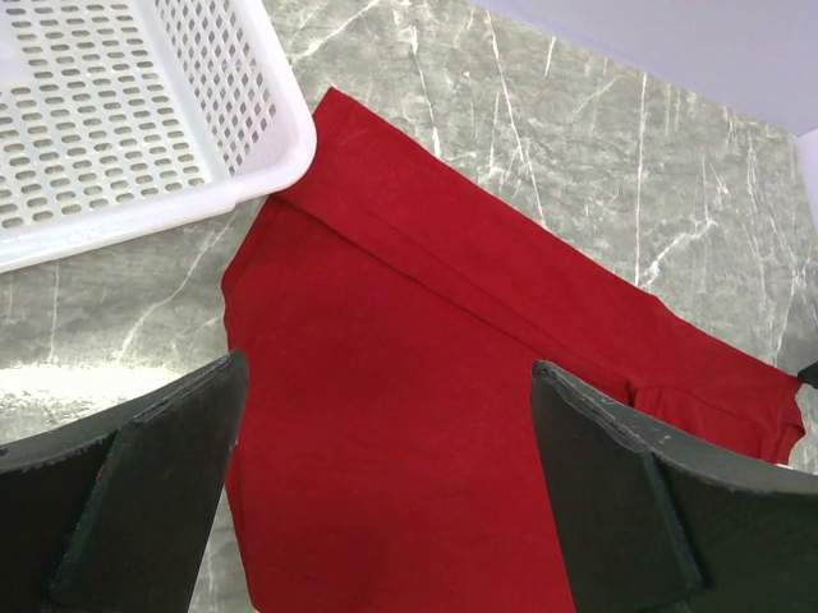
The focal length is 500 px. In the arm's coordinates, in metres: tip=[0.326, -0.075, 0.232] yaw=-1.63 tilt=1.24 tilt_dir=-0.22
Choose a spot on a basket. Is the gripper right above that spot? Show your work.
Basket: at (155, 114)
Spot straight below the gripper: (260, 426)
Gap right in the image ~ -0.098 m
Gap up in the image ~ 0.210 m
Image right, in the arm's axes = (cos(yaw), sin(yaw)) = (cos(-1.63), sin(-1.63)) = (-0.059, -0.998)
Image up, in the arm's axes = (-sin(yaw), cos(yaw)) = (0.998, -0.059)
Move = gap right * image right + gap up * image up = -0.098 * (-0.059, -0.998) + 0.210 * (0.998, -0.059) = (0.215, 0.085) m
New position = tip + move = (0.326, -0.075) + (0.215, 0.085) = (0.541, 0.010) m
Length of the move = sqrt(0.215**2 + 0.085**2) = 0.231 m
Lined up (within 0.02 m)? 0.231 >= 0.02, so no
